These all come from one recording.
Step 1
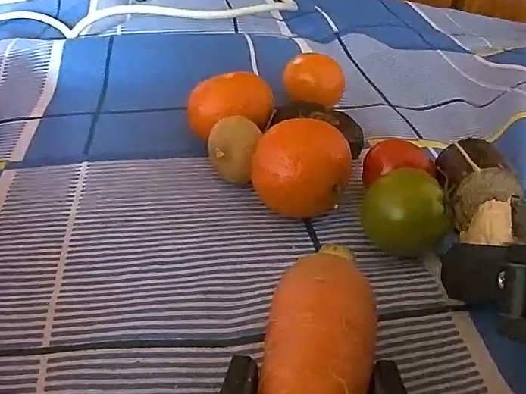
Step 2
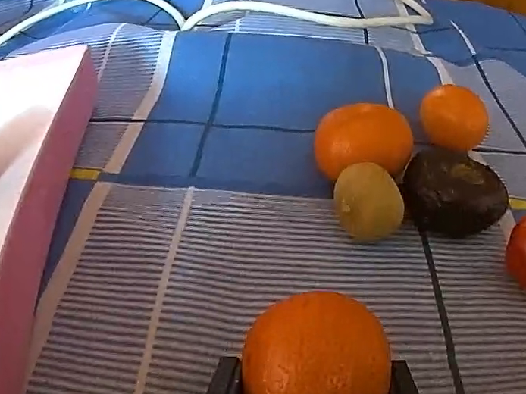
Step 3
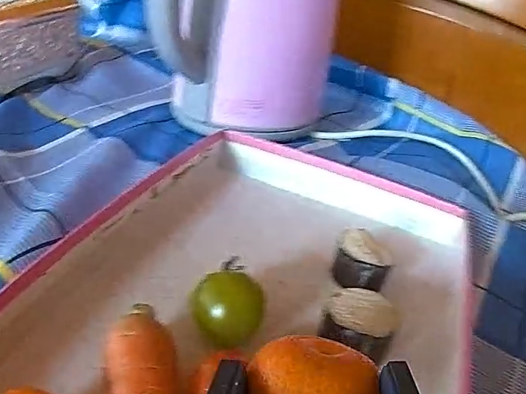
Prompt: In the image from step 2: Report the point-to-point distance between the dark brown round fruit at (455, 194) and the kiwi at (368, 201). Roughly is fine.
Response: 4 cm

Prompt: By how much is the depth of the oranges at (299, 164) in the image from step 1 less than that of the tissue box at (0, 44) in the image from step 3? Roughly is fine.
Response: 19 cm

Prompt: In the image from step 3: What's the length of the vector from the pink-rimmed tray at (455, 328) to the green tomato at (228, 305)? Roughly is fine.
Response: 11 cm

